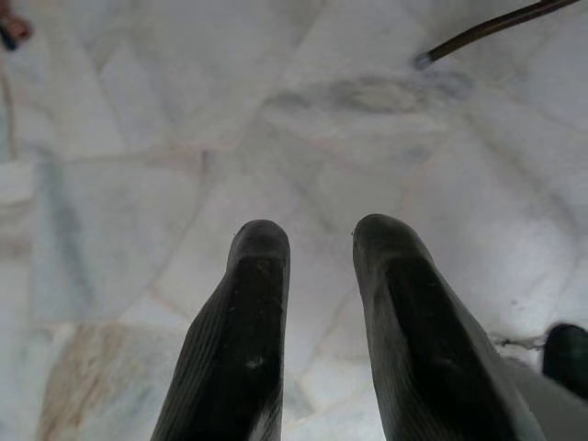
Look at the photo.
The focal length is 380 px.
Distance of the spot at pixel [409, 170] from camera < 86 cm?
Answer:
yes
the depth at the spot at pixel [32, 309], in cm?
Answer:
It's 71.7 cm away.
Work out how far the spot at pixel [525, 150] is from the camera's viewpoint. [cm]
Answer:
Roughly 65.3 cm.
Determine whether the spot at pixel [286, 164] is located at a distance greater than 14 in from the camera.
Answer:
yes
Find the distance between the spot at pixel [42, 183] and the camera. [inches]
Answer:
Estimated at 32.0 in.
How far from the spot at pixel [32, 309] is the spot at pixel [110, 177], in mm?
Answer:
It's about 294 mm.
